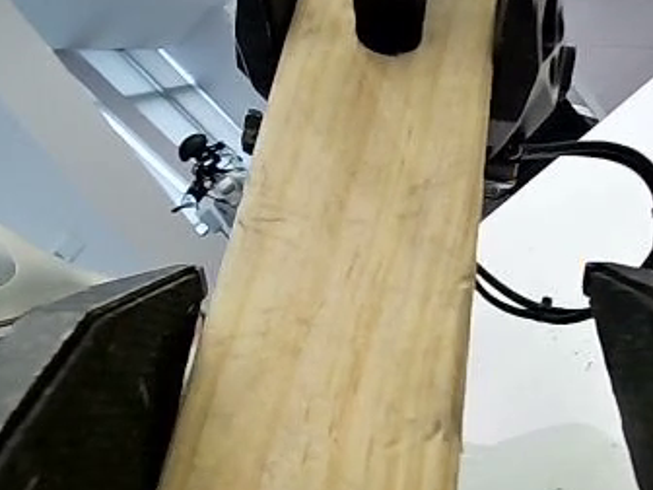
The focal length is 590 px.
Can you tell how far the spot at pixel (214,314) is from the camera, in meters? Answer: Looks like 0.09 m.
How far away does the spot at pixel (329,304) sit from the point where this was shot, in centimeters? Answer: Depth: 9 cm.
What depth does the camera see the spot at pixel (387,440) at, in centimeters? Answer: Somewhere near 8 cm.
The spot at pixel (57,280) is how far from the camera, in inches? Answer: 13 in from the camera.
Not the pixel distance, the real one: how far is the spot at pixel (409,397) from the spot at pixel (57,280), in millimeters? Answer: I'd say 287 mm.
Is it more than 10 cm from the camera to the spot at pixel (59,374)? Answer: no
